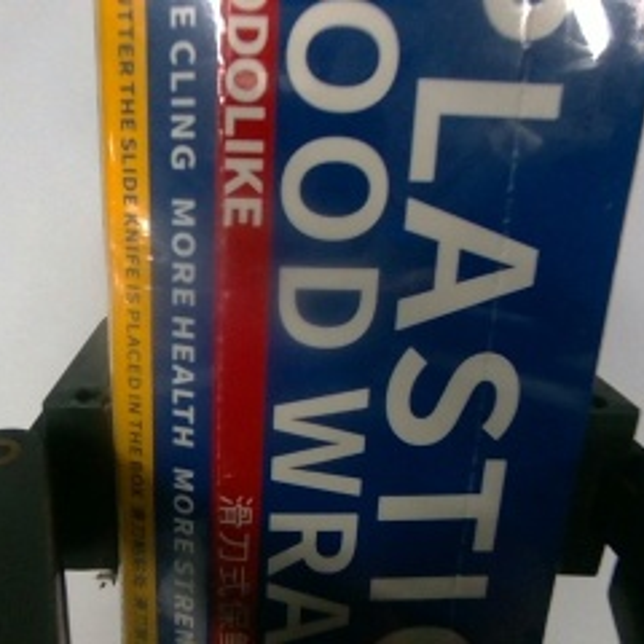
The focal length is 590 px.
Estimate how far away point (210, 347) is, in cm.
5.3
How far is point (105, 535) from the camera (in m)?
0.064
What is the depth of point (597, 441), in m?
0.066
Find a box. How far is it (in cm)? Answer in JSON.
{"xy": [368, 154], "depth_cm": 4.9}
